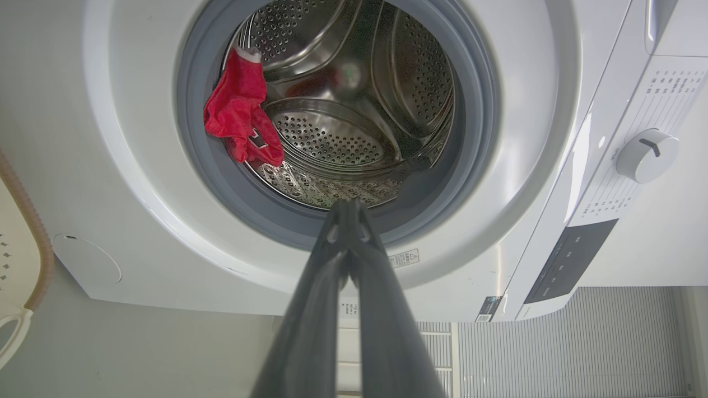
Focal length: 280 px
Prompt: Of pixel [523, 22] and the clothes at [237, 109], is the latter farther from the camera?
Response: Yes.

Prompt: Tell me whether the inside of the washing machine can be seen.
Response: Yes, the inside of the washing machine can be seen.

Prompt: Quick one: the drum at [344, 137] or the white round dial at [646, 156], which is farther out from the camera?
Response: The drum.

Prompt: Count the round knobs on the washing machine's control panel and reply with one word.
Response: One

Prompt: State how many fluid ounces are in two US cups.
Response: There are 16 US fluid ounces in two US cups.

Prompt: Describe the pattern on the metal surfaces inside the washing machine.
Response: Rows of small round holes

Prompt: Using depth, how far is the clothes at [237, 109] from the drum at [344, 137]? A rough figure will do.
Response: Approx. 0.39 m.

